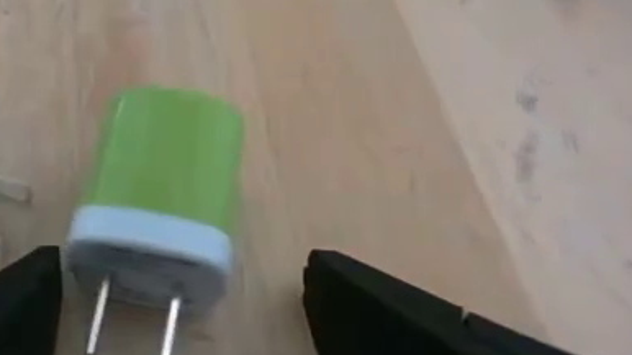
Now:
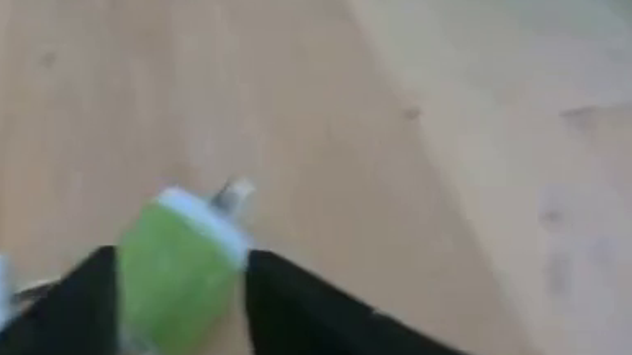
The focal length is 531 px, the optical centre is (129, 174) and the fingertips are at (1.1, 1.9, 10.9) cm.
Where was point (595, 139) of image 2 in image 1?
[578, 26]
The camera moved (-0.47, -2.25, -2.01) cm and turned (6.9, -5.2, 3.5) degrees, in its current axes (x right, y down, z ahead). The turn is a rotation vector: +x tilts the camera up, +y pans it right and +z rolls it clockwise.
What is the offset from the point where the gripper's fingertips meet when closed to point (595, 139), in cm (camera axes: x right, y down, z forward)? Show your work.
Same point in image 1: (578, 26)
Lens distortion: small
Corrected for the turn = (578, 26) rotated by (-6.9, 5.2, -3.5) degrees = (643, 54)
Parallax in y = 54 - 139 = -85 px
Pixels from centre = 54 - 174 = -120 px
Depth = (focal length × move down - pixels from centre × move ahead) / parallax = (531 × (-2.25) - (-120) × (-2.01)) / (-85) = (-1194.75 - 241.2) / (-85) = -1435.95 / (-85) = 16.9 cm
Right of the camera ≈ 15.0 cm
Down from the camera ≈ -1.1 cm
From the fingertips = (right, down, depth) - fingertips = (15.0, -1.1, 16.9) - (1.1, 1.9, 10.9) = (13.9, -3.0, 6.0) cm
Between the fingers? no
